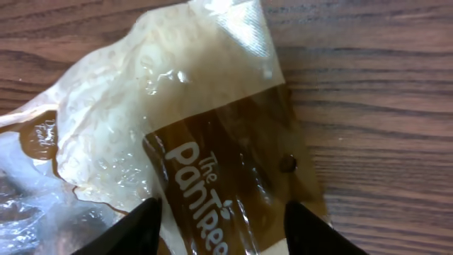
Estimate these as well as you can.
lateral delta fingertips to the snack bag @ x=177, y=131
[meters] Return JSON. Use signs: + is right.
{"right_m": -0.019}
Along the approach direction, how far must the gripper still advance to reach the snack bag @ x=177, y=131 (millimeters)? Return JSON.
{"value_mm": 13}
